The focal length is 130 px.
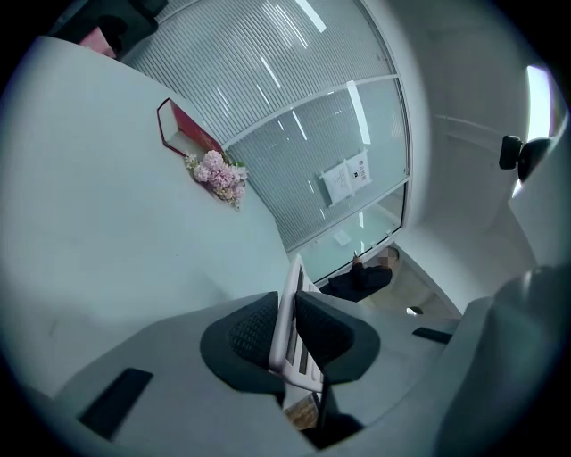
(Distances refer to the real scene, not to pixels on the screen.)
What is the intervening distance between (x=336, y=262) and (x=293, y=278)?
222.9cm

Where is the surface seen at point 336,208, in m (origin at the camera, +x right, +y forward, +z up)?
(0.517, 1.304, 0.199)

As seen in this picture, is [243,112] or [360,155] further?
[360,155]

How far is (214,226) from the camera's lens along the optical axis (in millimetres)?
271

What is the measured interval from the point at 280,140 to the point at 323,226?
36.09 inches

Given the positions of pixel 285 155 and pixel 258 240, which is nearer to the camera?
pixel 258 240

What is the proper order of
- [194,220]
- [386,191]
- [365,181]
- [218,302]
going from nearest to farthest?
[218,302] < [194,220] < [365,181] < [386,191]

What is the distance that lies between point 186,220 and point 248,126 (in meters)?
0.827

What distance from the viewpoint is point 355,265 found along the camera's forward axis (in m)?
1.441

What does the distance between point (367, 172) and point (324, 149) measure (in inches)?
20.72

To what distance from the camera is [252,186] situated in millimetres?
977

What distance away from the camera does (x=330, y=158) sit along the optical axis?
0.995 m

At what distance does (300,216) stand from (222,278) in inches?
42.56

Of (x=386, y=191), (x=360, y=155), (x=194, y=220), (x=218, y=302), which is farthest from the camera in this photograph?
(x=386, y=191)

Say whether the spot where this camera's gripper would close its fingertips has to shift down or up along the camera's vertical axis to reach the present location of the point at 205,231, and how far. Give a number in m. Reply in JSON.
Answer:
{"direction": "up", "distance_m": 0.047}

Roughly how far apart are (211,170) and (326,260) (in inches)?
87.43

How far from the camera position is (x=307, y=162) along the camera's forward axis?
971 mm

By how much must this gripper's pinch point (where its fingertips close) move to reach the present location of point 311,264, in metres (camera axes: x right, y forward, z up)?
(0.447, 2.155, -0.581)

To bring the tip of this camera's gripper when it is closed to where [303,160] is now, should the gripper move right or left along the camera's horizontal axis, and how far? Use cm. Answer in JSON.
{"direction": "right", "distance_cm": 13.1}

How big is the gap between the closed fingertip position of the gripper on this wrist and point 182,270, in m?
0.146

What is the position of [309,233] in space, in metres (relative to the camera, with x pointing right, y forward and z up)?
(0.247, 1.397, -0.056)

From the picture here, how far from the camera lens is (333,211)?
1.315 metres

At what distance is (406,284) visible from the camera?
2.704 meters

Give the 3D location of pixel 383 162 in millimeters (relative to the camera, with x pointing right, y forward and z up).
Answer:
(999, 1124, 669)

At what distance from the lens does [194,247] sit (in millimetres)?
189

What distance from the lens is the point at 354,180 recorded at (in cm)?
114.7

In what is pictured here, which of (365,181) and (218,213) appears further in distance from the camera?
(365,181)
